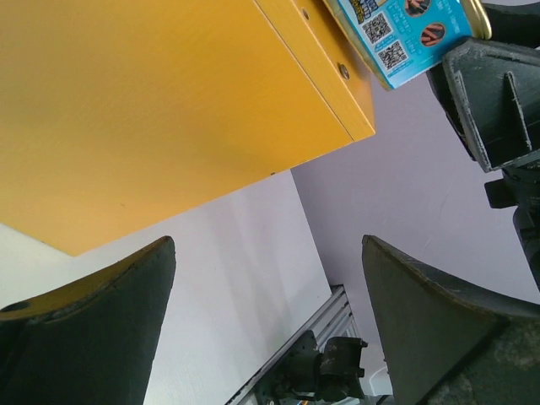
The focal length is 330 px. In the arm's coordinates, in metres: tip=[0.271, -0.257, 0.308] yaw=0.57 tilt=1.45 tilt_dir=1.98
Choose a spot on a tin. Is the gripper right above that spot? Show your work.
Tin: at (400, 37)
Where the gripper would land: (21, 317)
Gap right in the image ≈ 0.007 m
Gap up in the image ≈ 0.088 m
Image right, in the arm's axes = (cos(yaw), sin(yaw)) = (cos(0.57), sin(0.57)) = (0.842, 0.540)
Image up, in the arm's axes = (-sin(yaw), cos(yaw)) = (-0.540, 0.842)
Move = gap right × image right + gap up × image up = 0.007 × (0.842, 0.540) + 0.088 × (-0.540, 0.842) = (-0.042, 0.078) m
New position = tip + move = (0.271, -0.257) + (-0.042, 0.078) = (0.229, -0.179) m
Length of the move = √((-0.042)² + 0.078²) = 0.089 m
Lined up (within 0.02 m)? 0.089 ≥ 0.02, so no
